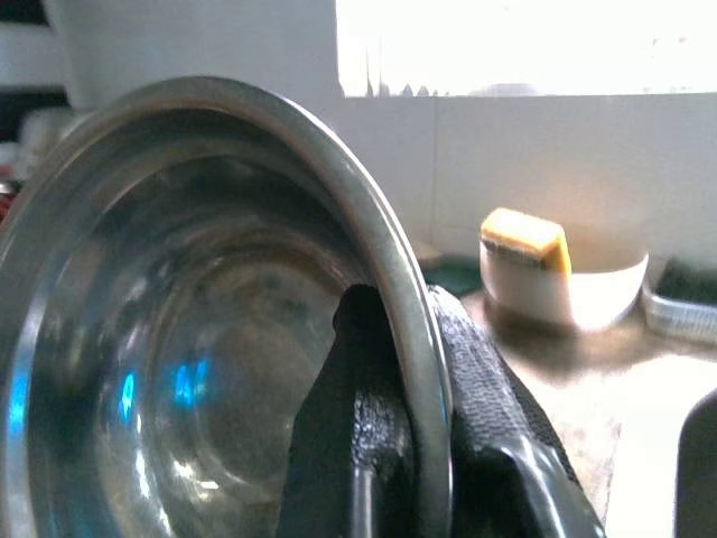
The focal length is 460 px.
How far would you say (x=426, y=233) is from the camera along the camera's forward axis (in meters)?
0.569

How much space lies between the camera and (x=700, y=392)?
1.044ft

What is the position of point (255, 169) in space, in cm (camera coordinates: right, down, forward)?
(-2.7, -2.4, 11.8)

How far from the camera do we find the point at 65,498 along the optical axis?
0.437ft

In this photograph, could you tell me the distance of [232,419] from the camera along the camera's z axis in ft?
0.454

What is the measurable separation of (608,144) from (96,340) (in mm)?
457

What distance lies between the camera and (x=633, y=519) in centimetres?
22.9

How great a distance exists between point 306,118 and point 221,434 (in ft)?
0.346

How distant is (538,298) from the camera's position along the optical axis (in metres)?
0.387

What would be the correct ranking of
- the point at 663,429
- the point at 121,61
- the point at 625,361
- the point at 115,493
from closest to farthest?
the point at 115,493, the point at 663,429, the point at 625,361, the point at 121,61

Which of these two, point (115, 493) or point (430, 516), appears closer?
point (430, 516)

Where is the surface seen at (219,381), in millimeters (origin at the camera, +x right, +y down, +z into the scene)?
(-44, 37, 142)

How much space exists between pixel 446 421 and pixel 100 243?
4.77 inches

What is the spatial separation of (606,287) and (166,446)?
34.2 cm

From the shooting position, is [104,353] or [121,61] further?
[121,61]

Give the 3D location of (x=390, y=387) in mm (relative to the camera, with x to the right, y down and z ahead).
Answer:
(4, 17, 62)

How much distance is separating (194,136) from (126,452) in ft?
0.332

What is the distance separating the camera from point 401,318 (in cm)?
6.4

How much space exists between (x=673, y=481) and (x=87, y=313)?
300 millimetres

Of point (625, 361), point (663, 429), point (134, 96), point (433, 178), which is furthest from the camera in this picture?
point (433, 178)

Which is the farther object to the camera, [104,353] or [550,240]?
[550,240]

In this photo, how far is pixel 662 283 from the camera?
1.371 feet

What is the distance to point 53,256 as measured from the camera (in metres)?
0.132
